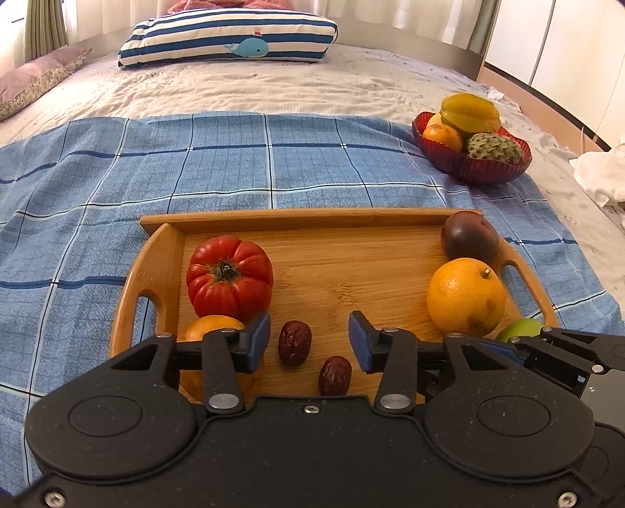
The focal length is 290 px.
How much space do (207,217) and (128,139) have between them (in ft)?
0.766

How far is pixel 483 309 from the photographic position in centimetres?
17.8

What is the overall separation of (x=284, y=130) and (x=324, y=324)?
30.2 centimetres

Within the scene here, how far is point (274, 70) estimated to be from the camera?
668 millimetres

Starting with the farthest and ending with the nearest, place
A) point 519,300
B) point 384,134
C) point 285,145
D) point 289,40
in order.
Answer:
point 289,40
point 384,134
point 285,145
point 519,300

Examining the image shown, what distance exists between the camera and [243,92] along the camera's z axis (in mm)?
533

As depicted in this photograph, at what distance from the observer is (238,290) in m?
0.180

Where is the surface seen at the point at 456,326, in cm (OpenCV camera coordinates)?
(10.5, 5.8, 18.7)

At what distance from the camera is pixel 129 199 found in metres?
0.273

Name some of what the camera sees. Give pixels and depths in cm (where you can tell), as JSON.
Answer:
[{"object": "green fruit", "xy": [522, 328], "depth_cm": 17.1}, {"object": "red glass bowl", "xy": [475, 166]}, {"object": "small orange fruit", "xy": [209, 327]}, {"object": "bamboo tray", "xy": [352, 270], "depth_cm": 24.8}, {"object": "large orange", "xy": [466, 297], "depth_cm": 18.4}, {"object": "ribbed red tomato", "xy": [229, 276], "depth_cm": 18.3}]

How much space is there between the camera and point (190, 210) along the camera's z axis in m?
0.272

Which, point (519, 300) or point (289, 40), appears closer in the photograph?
point (519, 300)

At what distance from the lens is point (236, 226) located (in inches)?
10.05

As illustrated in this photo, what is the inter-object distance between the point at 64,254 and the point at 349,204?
30.5cm

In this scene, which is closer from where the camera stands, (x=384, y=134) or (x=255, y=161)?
(x=255, y=161)

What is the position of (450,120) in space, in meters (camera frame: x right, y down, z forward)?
(0.219, -0.201, 0.394)

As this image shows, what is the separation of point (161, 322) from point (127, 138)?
0.306 m

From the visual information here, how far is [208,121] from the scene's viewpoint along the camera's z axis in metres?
0.383
